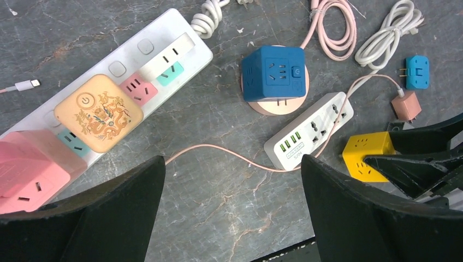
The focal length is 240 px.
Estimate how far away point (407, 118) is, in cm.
44.7
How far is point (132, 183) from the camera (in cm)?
10.1
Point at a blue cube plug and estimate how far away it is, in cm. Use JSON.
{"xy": [274, 65], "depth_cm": 27.2}
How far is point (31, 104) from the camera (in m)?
0.265
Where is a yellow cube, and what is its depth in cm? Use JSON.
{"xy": [368, 144], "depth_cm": 37.1}
